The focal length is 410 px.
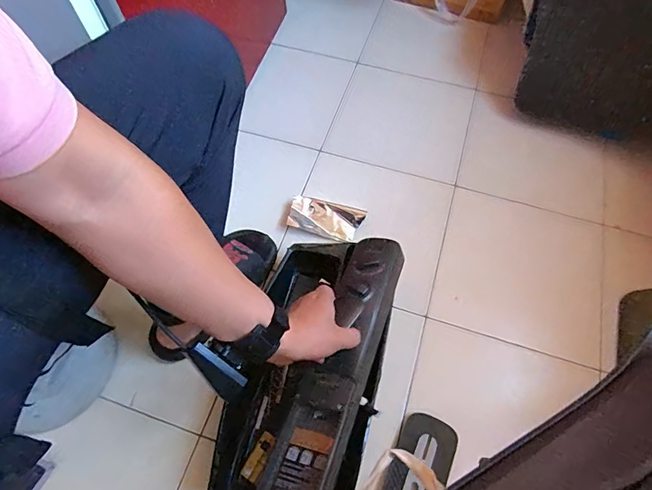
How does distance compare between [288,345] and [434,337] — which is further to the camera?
[434,337]

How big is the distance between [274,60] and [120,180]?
87.5cm

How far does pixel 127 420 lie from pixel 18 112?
57.4 cm

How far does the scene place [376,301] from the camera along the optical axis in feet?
1.884

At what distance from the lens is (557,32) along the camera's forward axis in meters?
0.950

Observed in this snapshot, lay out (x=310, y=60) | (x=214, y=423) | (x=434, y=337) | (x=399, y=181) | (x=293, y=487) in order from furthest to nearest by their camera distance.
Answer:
(x=310, y=60)
(x=399, y=181)
(x=434, y=337)
(x=214, y=423)
(x=293, y=487)

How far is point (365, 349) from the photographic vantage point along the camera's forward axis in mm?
529

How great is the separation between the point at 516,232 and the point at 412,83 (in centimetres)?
46.1

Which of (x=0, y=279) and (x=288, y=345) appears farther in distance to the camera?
(x=288, y=345)

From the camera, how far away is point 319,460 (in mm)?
467

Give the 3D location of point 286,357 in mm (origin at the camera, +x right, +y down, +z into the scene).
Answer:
(-43, 122, 448)

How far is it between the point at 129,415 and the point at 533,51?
1.119 m

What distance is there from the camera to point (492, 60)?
1.023m

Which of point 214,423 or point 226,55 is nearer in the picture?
point 226,55

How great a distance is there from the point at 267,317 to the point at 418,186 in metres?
0.560

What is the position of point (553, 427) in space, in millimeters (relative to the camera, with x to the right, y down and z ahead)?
(115, 93, 210)

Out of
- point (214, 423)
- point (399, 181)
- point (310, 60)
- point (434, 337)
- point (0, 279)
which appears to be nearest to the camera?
point (0, 279)

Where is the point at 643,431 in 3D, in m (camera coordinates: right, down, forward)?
(0.142, 0.084, 0.185)

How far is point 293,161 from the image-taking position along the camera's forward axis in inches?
37.43

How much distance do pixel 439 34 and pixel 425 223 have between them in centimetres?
54.0

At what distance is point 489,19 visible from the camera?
1.016 metres

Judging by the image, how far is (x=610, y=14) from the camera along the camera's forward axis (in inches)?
35.53

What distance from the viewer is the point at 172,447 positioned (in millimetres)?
649
